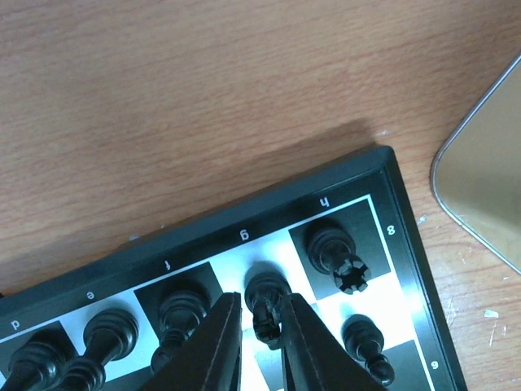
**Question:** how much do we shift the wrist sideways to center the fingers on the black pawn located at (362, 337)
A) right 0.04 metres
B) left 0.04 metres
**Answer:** A)

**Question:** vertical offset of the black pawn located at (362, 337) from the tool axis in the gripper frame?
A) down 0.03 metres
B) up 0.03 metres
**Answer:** A)

